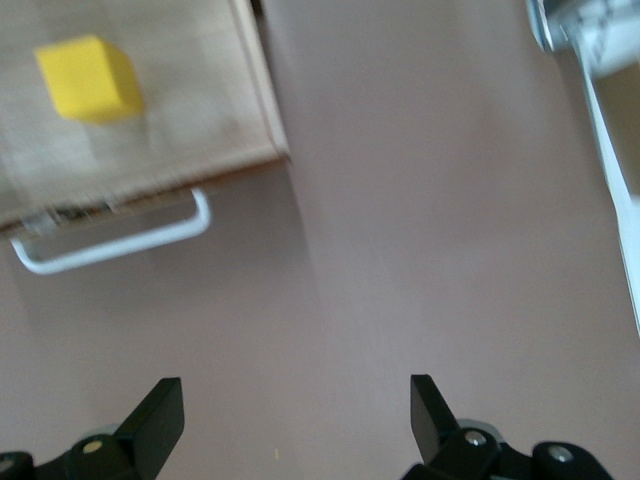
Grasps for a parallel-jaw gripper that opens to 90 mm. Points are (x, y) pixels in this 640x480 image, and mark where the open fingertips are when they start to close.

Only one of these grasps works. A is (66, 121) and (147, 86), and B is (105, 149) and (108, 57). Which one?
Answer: A

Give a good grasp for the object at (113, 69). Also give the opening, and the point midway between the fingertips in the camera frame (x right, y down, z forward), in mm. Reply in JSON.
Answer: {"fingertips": [[54, 108], [149, 76]], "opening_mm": 82, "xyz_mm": [-178, -120, 309]}

